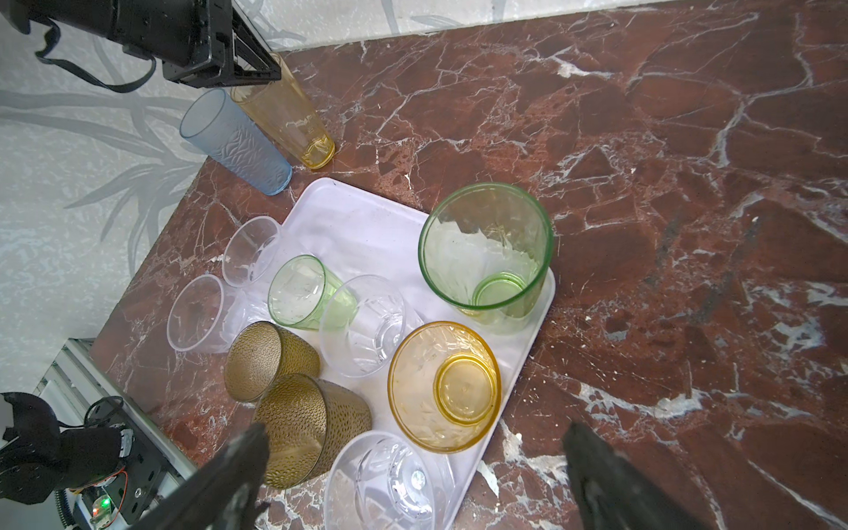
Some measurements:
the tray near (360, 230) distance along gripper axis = 12.9 inches
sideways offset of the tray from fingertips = left 3.0 inches
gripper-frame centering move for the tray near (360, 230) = left 3.0 inches; down 2.2 inches
